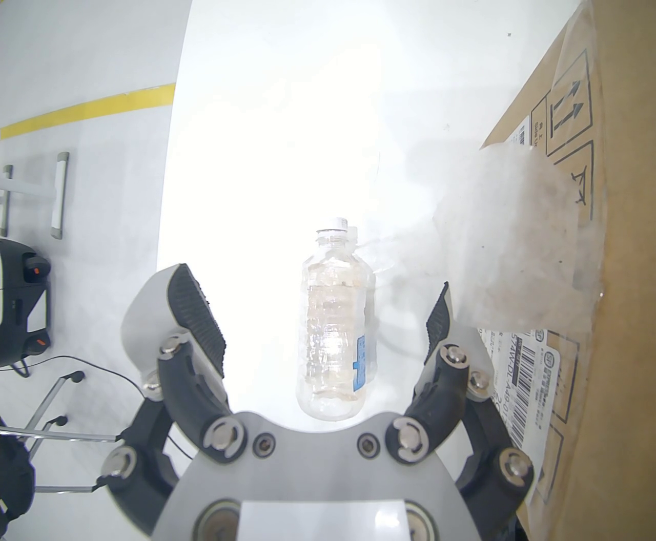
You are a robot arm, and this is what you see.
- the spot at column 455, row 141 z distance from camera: 228 millimeters.
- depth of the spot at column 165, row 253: 325 millimeters.
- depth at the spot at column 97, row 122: 1130 millimeters.
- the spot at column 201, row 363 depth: 83 millimeters.
